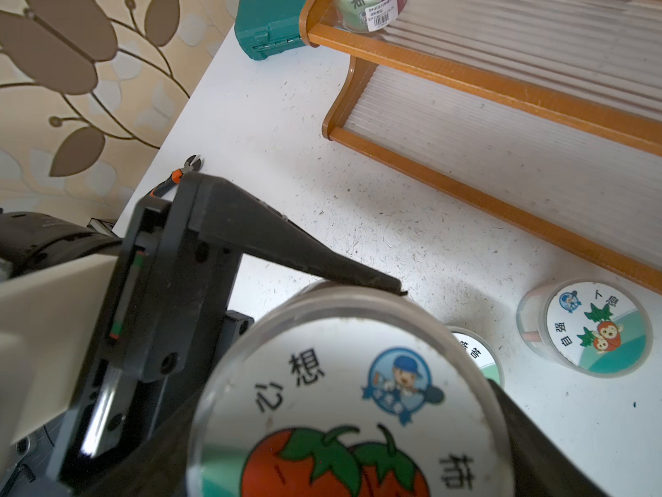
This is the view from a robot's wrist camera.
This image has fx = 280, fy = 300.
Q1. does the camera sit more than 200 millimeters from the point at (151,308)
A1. no

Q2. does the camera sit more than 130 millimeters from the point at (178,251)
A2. no

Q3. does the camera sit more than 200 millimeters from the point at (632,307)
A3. yes

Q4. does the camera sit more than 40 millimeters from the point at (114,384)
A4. yes

